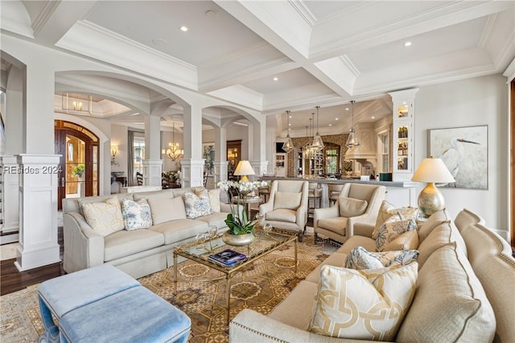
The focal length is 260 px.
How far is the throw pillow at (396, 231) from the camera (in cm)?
217.8
